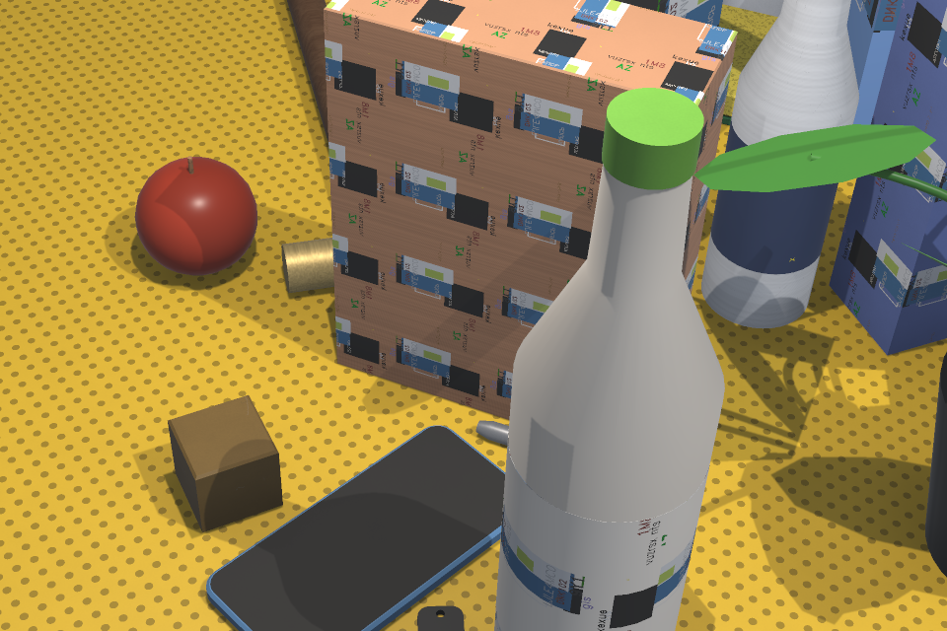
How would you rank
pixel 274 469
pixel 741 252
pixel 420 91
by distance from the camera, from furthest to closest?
1. pixel 741 252
2. pixel 274 469
3. pixel 420 91

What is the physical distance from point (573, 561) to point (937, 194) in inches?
8.08

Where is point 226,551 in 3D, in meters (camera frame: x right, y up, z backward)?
(-0.116, -0.110, -0.725)

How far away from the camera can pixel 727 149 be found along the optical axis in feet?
2.617

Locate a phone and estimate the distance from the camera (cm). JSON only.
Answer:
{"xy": [369, 542], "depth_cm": 72.1}

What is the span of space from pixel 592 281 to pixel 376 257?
252mm

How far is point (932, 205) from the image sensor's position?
2.498 feet

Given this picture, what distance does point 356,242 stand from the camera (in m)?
0.750

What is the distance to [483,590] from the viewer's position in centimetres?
71.4

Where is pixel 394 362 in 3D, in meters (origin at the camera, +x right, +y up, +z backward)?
(-0.041, -0.024, -0.797)

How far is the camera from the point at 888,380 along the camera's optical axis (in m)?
0.821

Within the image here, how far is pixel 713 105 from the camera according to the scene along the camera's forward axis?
661 millimetres

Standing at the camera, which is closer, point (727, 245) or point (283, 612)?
point (283, 612)

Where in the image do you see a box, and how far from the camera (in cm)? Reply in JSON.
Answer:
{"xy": [484, 169], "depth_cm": 68.8}

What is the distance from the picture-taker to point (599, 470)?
1.758ft

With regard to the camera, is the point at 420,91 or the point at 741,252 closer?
the point at 420,91

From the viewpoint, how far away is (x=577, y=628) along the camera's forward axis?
60.0 centimetres

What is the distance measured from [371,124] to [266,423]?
0.175 meters

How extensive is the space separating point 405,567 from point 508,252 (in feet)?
0.499
